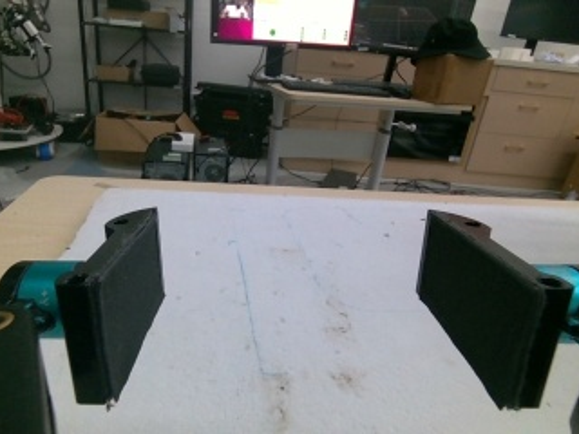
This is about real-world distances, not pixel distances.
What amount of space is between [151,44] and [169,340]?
10.442 feet

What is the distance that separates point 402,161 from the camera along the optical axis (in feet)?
9.429

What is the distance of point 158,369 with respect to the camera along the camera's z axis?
197 millimetres

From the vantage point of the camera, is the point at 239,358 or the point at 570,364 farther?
the point at 570,364

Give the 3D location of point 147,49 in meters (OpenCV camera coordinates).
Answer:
(-1.091, -1.285, 2.916)

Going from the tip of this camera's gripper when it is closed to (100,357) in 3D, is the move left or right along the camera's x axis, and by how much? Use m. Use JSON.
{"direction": "left", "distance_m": 0.033}

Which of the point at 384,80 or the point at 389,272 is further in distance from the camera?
the point at 384,80

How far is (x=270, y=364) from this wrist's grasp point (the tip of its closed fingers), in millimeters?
121

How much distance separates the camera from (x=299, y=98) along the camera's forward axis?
1413mm

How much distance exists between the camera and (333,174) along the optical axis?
2.618m

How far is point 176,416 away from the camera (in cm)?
17.4

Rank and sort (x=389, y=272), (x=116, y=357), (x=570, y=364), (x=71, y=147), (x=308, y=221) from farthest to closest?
(x=71, y=147)
(x=308, y=221)
(x=389, y=272)
(x=570, y=364)
(x=116, y=357)

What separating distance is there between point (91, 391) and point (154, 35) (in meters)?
3.299

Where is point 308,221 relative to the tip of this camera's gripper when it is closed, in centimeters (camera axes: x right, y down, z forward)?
(1.9, -0.3, 27.7)

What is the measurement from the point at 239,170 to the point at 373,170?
0.901 metres

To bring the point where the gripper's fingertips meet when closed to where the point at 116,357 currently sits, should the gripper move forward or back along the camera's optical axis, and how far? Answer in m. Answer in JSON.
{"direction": "back", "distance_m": 0.041}

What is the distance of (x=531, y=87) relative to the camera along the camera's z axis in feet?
8.918

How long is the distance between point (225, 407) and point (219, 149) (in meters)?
1.662

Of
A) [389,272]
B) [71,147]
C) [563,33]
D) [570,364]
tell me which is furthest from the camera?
[563,33]

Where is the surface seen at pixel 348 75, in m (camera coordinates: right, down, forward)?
(0.368, -0.907, 2.548)

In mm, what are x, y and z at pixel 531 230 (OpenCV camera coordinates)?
(259, 15, 446)

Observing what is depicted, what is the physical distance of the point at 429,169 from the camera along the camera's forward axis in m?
2.907

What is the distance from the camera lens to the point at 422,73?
1.626 m

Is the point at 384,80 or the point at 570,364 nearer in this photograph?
the point at 570,364

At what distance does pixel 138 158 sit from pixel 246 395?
2535mm

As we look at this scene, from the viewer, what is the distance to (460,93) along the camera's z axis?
160.5 centimetres

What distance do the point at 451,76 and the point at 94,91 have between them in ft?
8.117
